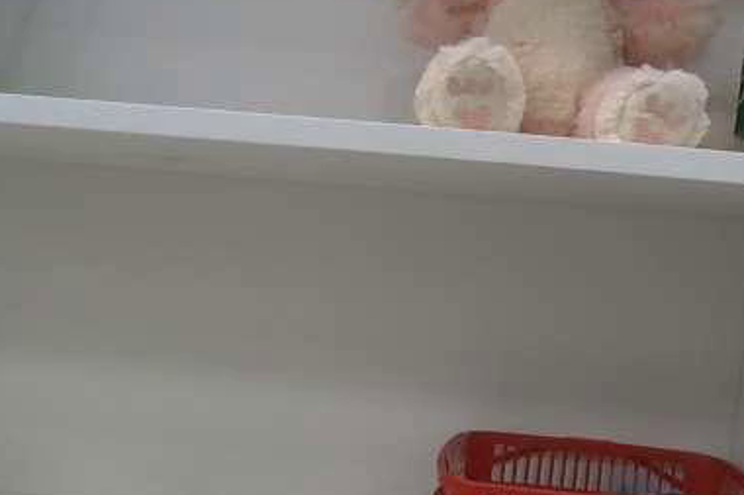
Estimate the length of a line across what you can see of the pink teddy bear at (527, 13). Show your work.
Physical span ≈ 22.4 cm
Opposite edges: (408, 13), (715, 13)
Span in pixels = 715 − 408 = 307 px
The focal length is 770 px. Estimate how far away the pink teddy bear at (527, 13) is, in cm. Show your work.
Distance from the camera = focal length × physical span ÷ span in pixels = 770 × 22.4 ÷ 307 = 56.2 cm
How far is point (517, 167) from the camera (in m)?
0.460
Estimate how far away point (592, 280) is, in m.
0.685
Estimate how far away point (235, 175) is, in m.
0.661
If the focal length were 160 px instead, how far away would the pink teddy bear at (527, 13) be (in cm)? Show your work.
Distance from the camera = focal length × physical span ÷ span in pixels = 160 × 22.4 ÷ 307 = 11.7 cm
